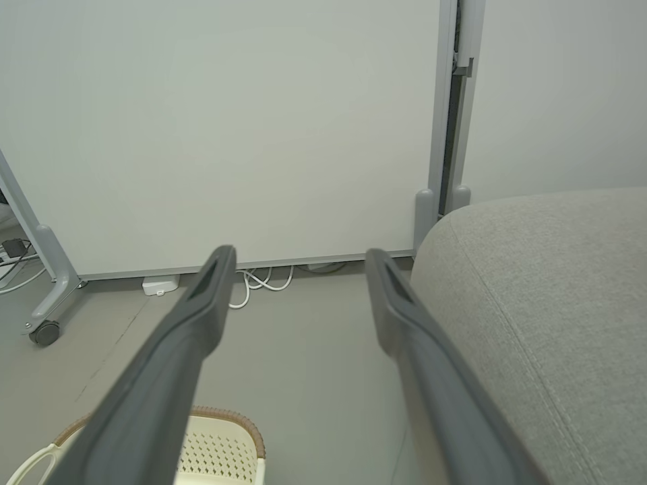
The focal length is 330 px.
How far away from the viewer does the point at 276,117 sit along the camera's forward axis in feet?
2.161

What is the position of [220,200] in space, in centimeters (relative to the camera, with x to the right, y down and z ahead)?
(-24.1, -9.8, 75.2)

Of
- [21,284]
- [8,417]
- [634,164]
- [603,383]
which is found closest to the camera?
[603,383]

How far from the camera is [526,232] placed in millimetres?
365

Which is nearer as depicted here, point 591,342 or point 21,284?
point 591,342

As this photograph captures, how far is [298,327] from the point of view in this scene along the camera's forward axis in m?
0.748

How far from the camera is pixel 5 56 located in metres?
0.581

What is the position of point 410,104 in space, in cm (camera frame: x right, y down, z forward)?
(16.8, -27.1, 65.0)

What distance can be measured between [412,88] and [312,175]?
261mm

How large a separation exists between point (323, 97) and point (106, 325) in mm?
759

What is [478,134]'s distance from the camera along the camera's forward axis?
685mm

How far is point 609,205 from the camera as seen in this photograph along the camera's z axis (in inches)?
15.26

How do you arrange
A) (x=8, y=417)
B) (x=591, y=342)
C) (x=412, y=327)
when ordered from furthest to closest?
(x=8, y=417) > (x=591, y=342) > (x=412, y=327)

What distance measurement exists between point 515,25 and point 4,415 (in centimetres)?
122.5

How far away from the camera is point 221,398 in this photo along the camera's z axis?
2.000ft

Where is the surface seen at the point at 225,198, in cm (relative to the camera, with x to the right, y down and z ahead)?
(-22.9, -10.2, 75.0)

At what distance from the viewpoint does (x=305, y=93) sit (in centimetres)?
63.6

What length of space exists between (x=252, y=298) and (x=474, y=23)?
748 mm

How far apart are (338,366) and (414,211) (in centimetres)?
38.5

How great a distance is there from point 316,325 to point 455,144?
0.491 m

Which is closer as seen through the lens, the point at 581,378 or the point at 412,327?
the point at 412,327

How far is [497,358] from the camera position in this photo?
27.6 centimetres
